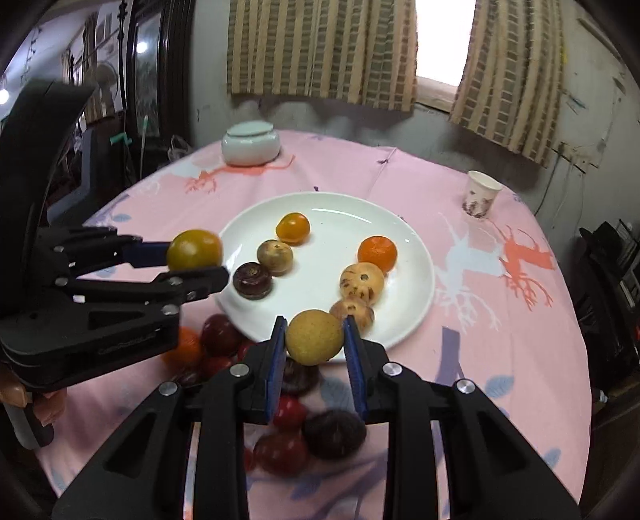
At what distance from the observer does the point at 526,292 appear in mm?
265

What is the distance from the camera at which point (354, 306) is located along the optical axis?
216 mm

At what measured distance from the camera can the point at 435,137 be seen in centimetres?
87.7

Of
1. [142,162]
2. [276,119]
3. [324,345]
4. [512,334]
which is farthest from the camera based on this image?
[142,162]

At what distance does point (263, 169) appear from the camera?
1.616ft

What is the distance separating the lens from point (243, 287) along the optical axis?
0.783 ft

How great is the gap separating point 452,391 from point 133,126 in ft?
6.50

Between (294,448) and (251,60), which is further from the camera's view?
(251,60)

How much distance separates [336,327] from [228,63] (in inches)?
53.79

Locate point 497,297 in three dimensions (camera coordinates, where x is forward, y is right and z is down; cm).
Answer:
(26.6, 24.4, 4.9)

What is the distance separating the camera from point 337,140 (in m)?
0.64

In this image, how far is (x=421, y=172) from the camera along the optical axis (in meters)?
0.52

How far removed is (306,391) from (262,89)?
1.20 metres

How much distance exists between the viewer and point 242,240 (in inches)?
12.03

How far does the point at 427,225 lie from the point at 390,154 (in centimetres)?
29.0

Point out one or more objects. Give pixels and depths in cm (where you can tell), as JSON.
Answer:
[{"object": "stained wall", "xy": [441, 132], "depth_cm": 85.4}, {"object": "dark cabinet", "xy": [161, 67]}]

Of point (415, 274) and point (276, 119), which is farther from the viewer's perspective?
point (276, 119)

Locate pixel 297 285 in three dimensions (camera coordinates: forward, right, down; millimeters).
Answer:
(272, -21, 26)
